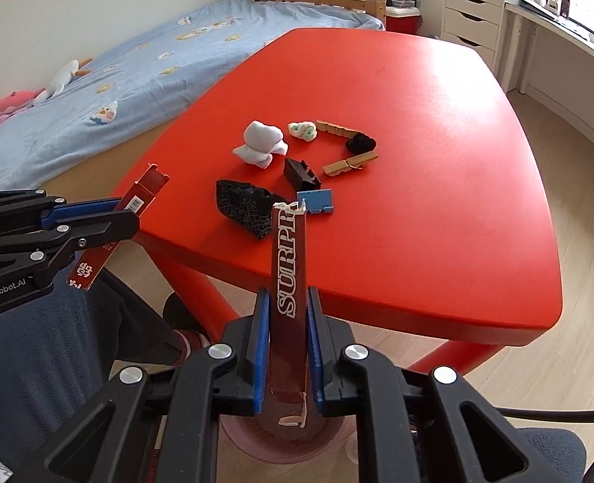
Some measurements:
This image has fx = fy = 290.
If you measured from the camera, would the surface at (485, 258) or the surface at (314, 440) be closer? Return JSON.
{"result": "surface at (485, 258)"}

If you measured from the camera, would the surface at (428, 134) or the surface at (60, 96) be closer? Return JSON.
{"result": "surface at (428, 134)"}

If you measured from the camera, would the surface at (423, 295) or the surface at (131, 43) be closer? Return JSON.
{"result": "surface at (423, 295)"}

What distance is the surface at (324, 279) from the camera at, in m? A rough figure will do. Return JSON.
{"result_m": 0.23}

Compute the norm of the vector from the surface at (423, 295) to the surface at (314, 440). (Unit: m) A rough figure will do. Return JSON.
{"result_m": 0.40}

